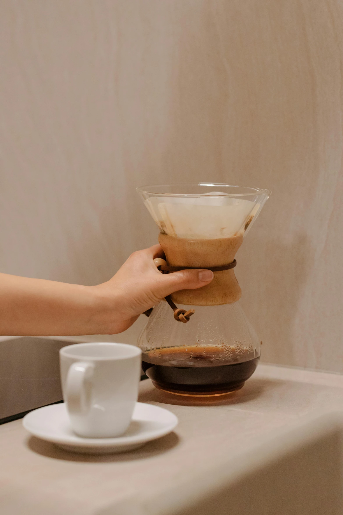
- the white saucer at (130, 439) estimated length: 14 centimetres.
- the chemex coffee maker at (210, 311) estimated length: 23 centimetres.
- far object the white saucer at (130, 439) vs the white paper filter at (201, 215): The white paper filter.
